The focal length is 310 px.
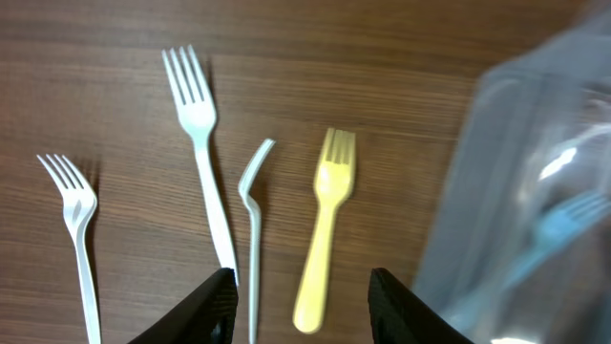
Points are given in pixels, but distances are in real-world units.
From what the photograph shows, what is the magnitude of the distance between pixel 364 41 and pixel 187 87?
131 millimetres

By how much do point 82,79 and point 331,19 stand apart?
188mm

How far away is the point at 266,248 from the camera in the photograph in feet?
0.789

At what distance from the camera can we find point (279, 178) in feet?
0.763

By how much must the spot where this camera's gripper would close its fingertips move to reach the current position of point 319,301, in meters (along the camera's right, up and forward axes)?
(0.011, -0.065, 0.143)

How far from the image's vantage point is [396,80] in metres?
0.221

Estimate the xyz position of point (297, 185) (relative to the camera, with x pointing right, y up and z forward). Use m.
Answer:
(-0.006, -0.010, 0.233)

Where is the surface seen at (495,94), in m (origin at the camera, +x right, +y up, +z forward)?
(0.136, 0.056, 0.220)

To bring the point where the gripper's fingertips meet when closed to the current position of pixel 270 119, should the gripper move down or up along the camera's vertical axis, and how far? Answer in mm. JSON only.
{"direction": "up", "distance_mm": 72}

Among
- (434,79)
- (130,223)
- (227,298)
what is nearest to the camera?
(227,298)

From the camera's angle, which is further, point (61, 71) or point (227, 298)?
point (61, 71)

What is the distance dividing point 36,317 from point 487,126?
388 millimetres

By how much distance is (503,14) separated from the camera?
213 millimetres

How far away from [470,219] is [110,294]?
291 millimetres

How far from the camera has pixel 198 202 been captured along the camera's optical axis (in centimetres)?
23.7

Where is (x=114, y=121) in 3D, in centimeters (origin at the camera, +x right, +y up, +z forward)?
(-14.4, 3.8, 23.1)

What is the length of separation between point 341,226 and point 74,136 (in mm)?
214

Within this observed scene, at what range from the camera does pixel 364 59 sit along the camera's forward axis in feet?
0.720

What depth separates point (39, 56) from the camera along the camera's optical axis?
22.6 centimetres

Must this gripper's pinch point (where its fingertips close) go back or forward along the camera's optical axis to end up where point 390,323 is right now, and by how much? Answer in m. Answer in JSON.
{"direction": "back", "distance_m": 0.021}

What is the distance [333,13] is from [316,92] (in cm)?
5.5

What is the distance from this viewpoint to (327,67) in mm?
221

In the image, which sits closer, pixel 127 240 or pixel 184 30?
pixel 184 30

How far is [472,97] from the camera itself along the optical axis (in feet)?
0.724

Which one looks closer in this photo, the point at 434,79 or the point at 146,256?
the point at 434,79

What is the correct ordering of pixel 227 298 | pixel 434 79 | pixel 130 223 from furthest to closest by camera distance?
pixel 130 223, pixel 434 79, pixel 227 298

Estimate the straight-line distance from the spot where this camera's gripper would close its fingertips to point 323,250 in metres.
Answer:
0.142
